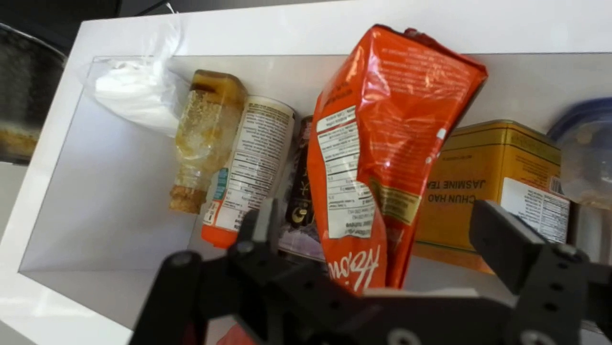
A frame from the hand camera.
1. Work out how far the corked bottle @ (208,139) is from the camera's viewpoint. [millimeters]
294mm
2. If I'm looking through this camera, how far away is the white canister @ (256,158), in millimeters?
322mm
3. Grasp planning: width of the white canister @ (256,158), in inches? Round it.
2in
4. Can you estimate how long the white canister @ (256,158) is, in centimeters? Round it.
15cm
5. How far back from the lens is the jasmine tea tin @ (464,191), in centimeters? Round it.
27cm
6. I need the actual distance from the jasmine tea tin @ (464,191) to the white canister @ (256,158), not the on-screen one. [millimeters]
178mm
